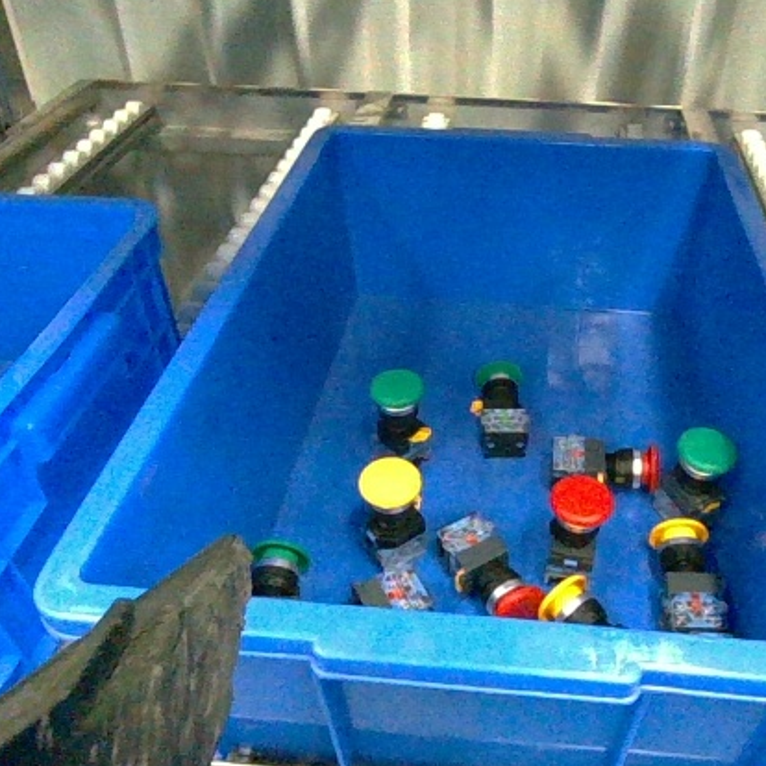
Input: How far apart sideways are the gripper tips and the yellow button at 389,481, and in what direction?
Output: 7cm left.
Input: To get my fingers lined up with the red cap at 581,500, which way and how far do I move sideways?
Output: 6cm right.
Input: Would the hand remain short of the red cap at 581,500 following a 20cm forward move along its axis? Reply YES or NO.
Output: YES.
